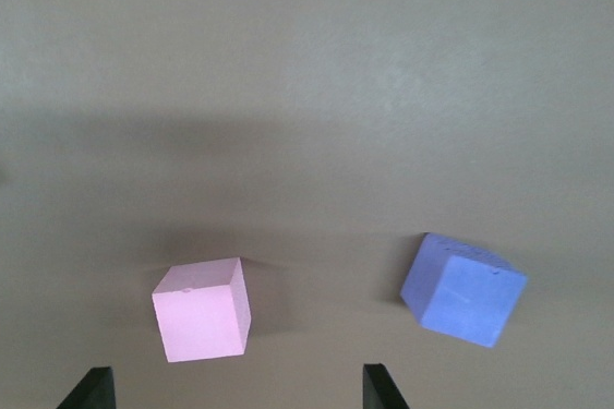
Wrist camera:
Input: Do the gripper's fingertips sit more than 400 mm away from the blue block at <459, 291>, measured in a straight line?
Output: no
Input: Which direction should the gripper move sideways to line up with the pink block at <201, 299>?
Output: left
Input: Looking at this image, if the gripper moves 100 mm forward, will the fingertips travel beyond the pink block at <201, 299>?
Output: no
